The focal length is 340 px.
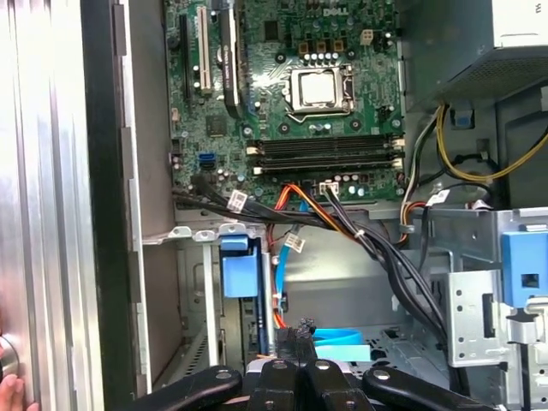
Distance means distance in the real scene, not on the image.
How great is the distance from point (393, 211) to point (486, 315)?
0.163 meters

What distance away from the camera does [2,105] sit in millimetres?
373

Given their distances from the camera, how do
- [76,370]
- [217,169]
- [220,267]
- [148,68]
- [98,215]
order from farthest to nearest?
[76,370] → [217,169] → [148,68] → [220,267] → [98,215]

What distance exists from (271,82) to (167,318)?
0.258 metres

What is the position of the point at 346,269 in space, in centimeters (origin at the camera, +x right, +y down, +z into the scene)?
(8.0, 6.6, 37.6)

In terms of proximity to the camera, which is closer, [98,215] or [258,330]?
[98,215]

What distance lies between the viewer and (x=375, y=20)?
1.171ft

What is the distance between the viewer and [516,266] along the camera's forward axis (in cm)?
20.5

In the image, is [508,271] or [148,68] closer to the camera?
[508,271]

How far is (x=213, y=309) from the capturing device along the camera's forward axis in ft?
0.725

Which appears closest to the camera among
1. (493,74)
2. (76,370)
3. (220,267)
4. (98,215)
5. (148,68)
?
(98,215)

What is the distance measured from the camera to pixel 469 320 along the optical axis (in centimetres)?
21.3

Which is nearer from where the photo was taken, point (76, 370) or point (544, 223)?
point (544, 223)

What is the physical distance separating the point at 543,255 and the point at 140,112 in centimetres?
29.9

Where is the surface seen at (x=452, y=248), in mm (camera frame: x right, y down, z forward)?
(143, 32, 270)

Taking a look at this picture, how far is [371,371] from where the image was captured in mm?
112

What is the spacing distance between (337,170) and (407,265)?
0.121m

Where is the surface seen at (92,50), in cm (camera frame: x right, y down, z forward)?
(-10.8, -9.5, 19.9)

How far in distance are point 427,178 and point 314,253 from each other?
0.486 feet

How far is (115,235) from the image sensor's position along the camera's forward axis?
200 millimetres

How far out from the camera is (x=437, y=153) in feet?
1.108

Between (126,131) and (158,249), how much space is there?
5.49 inches

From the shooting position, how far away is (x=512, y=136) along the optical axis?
346 mm
